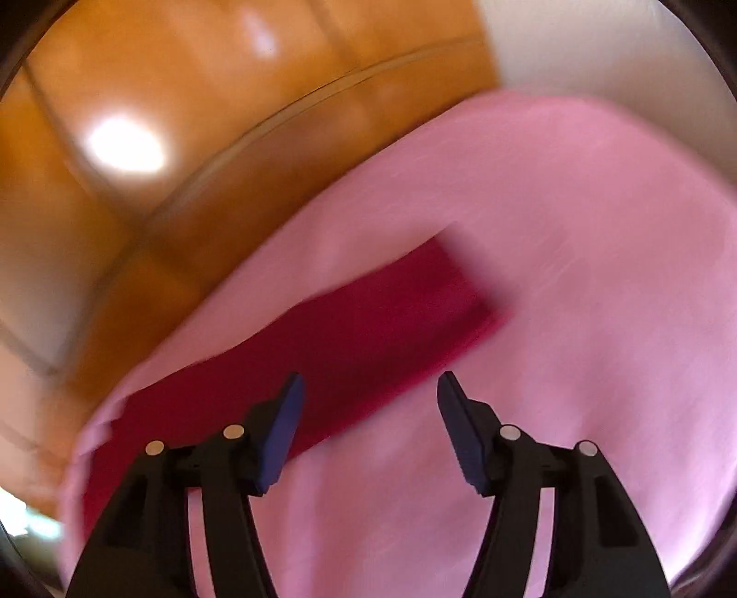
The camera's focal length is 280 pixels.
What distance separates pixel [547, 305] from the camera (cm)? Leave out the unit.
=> 16.2
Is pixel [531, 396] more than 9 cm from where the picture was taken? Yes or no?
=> Yes
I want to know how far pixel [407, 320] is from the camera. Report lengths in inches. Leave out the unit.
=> 8.0
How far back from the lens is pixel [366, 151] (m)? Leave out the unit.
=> 0.451
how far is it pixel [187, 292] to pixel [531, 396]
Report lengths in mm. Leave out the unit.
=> 495
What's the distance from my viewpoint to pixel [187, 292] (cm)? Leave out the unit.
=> 42.0
